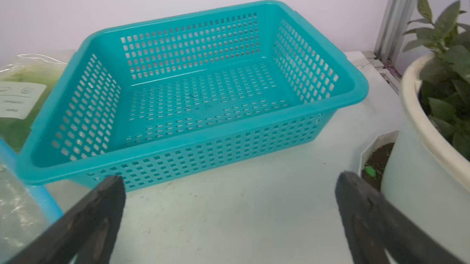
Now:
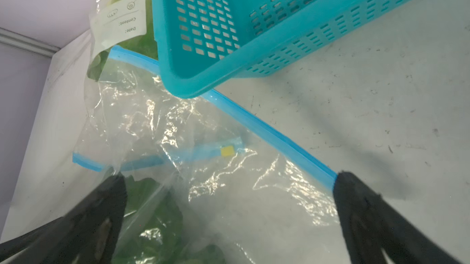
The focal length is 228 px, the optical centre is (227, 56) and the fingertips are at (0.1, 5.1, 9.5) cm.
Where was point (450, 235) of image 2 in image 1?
out of view
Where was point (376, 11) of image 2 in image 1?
[207, 163]
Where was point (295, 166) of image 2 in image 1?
out of view
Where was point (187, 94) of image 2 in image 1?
[29, 180]
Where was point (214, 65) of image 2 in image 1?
[65, 164]
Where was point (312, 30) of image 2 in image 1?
[149, 157]
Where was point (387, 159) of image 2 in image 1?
out of view
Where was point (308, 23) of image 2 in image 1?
[151, 150]
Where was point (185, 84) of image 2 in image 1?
[33, 171]
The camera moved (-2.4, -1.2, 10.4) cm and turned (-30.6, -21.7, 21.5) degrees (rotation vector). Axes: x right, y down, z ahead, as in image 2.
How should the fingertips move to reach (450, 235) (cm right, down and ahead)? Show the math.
In image 1: out of view, so can't triangulate
Depth ≈ 13.6 cm
Right of the camera ≈ 13.4 cm
Down from the camera ≈ 10.0 cm
From the fingertips = (right, down, depth) - fingertips = (13.4, 10.0, 13.6) - (0.1, 5.1, 9.5) = (13.3, 4.9, 4.1) cm
Between the fingers? no
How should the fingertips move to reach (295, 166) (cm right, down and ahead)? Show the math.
In image 1: out of view, so can't triangulate
Depth ≈ 19.8 cm
Right of the camera ≈ 5.9 cm
Down from the camera ≈ 8.9 cm
From the fingertips = (right, down, depth) - fingertips = (5.9, 8.9, 19.8) - (0.1, 5.1, 9.5) = (5.8, 3.8, 10.3) cm
Between the fingers? no
